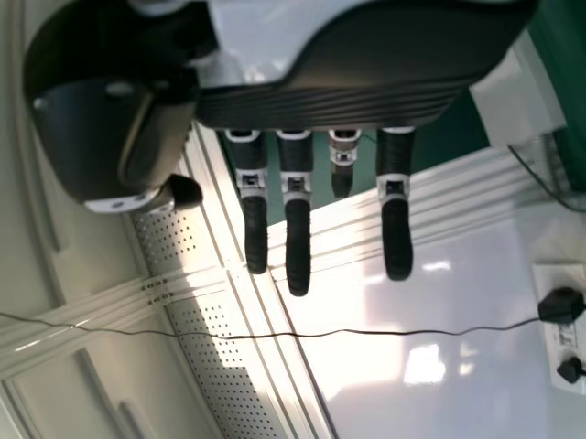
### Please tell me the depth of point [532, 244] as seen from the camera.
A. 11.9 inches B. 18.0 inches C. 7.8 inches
B

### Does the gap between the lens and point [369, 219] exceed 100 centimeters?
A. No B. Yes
A

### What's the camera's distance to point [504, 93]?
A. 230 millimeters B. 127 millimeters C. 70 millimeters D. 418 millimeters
D

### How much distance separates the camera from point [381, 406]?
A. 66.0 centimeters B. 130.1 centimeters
A

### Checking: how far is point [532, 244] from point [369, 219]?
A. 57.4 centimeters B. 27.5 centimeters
B

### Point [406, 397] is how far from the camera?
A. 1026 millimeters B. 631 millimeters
B

